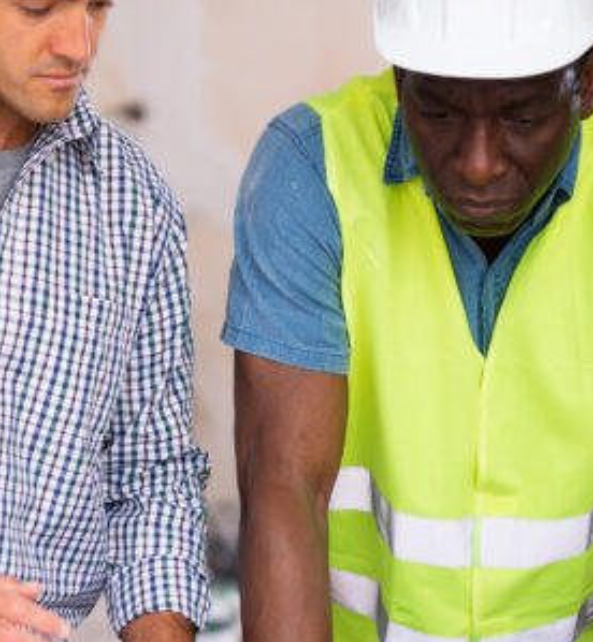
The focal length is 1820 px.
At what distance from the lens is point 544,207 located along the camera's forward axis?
1668mm

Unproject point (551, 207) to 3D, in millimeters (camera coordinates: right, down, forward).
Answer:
(233, -104, 1677)

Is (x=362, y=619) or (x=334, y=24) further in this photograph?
(x=334, y=24)

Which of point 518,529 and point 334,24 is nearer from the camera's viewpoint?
point 518,529

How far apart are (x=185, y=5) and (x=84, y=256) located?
15.6ft

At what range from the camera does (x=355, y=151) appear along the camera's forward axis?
1727mm

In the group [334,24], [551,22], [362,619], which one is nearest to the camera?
[551,22]

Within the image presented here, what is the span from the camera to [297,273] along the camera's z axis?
5.48 feet

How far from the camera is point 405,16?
157 centimetres

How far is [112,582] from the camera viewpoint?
1717 mm

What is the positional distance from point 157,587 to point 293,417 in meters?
0.21

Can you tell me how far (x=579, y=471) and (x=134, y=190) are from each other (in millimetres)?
500

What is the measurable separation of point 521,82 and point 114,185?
42cm

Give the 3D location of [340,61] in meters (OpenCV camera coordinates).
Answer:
(0.15, -0.91, 6.38)

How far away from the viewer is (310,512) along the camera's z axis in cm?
166

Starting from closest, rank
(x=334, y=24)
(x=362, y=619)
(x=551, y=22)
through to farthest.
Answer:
(x=551, y=22), (x=362, y=619), (x=334, y=24)

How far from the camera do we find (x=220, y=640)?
5047mm

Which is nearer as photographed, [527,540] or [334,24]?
[527,540]

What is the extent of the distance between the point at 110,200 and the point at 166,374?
0.18 meters

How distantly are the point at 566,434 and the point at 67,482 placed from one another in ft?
1.54

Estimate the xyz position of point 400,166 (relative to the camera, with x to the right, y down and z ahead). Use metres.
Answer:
(0.10, -0.14, 1.70)

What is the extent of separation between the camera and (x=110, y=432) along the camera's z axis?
1754mm

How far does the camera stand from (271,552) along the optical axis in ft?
5.38
